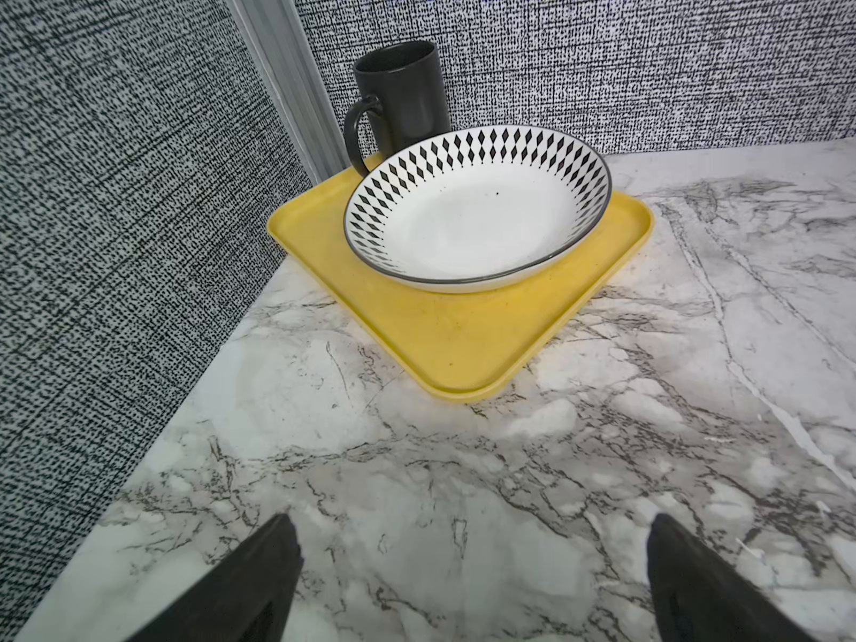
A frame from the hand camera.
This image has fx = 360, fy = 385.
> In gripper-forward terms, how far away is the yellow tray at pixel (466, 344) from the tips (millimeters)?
136 mm
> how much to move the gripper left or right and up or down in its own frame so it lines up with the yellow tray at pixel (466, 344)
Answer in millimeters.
Right by 2 mm, down by 24 mm
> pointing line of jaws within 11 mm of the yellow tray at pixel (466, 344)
Nope
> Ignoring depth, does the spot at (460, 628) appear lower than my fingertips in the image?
Yep
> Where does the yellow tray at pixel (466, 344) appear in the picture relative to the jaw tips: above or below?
Above
